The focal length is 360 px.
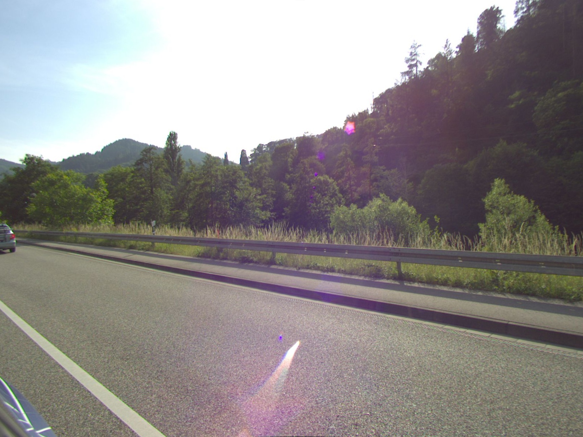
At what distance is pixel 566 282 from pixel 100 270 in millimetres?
12184

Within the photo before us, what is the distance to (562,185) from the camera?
5301 cm

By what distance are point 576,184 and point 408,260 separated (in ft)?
192

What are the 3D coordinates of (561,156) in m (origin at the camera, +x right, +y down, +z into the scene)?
(48.66, -10.92, 64.01)

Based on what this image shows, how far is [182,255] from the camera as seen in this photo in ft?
45.7

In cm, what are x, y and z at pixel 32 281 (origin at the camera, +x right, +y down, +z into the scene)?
(-681, 161, 977)

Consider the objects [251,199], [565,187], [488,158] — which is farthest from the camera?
[488,158]

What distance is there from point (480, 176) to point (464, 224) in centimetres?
827

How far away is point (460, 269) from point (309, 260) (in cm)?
387

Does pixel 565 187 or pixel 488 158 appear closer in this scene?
pixel 565 187

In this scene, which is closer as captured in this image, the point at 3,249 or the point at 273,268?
the point at 273,268

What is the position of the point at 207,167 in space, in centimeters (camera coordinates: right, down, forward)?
(-966, -566, 4197)

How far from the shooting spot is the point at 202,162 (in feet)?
135

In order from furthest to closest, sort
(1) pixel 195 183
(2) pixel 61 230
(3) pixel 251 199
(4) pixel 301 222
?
(4) pixel 301 222
(1) pixel 195 183
(3) pixel 251 199
(2) pixel 61 230

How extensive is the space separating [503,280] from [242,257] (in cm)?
695

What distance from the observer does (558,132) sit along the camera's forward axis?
6691cm

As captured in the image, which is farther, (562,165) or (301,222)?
(301,222)

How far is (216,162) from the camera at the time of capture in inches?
1655

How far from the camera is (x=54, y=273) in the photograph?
36.3 feet

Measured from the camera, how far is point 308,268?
9.03 meters

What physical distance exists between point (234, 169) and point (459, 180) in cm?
4313

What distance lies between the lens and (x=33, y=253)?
19.8 metres

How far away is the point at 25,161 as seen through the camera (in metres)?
44.4
